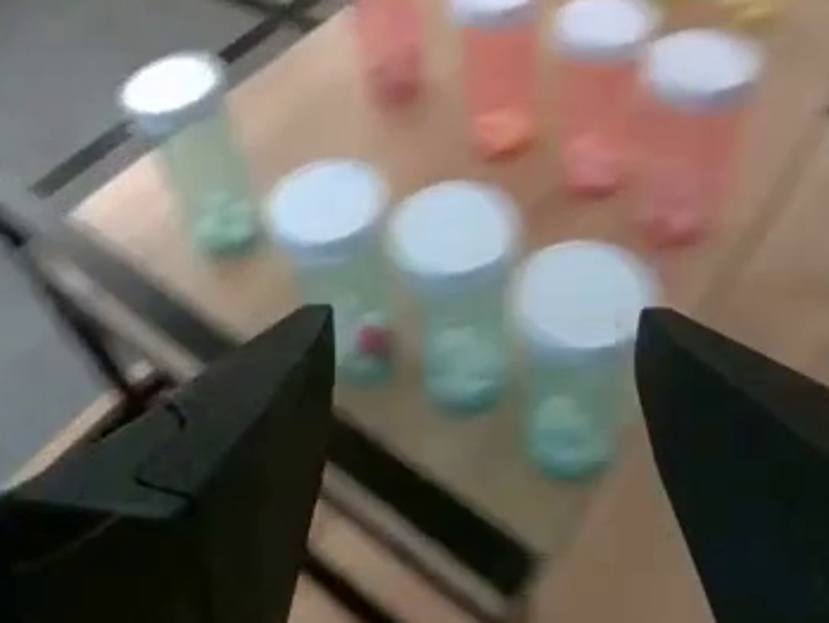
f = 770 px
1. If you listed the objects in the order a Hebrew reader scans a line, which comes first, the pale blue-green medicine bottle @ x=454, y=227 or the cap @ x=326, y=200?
The pale blue-green medicine bottle.
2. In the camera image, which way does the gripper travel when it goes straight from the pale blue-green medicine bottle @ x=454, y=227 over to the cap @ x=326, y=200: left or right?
Left.
